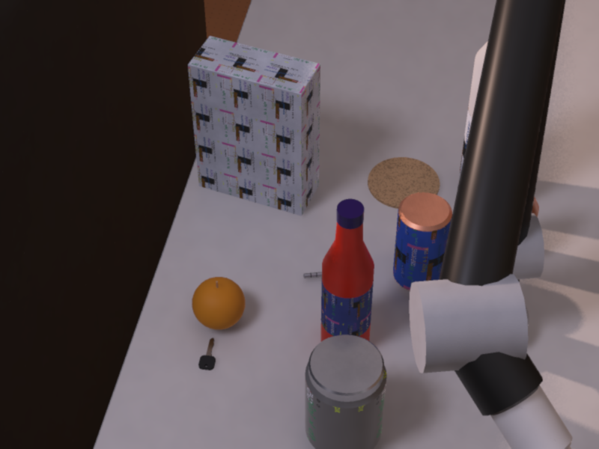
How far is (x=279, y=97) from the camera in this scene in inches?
56.24

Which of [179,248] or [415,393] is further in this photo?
[179,248]

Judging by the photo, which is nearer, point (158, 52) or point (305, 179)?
point (305, 179)

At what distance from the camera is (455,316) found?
0.90 m

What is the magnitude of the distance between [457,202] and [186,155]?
69.96 inches

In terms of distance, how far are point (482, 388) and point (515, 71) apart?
0.27 meters

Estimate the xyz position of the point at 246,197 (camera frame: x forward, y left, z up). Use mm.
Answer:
(1584, 73, 37)

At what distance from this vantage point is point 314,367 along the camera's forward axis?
48.60 inches

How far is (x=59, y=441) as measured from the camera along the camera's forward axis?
6.579 ft

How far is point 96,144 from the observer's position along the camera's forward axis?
6.569 ft

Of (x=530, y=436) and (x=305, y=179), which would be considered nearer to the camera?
(x=530, y=436)

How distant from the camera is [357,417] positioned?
123.7 centimetres

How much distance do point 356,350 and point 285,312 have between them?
0.710ft

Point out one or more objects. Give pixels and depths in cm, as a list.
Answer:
- key (207, 358): 139.7 cm
- box (256, 123): 147.6 cm

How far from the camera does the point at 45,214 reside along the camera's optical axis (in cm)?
178.9

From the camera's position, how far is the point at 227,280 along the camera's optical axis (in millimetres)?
1413

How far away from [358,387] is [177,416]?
24.5 centimetres

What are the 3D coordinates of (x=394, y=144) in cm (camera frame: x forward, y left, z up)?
(166.6, -13.7, 11.6)
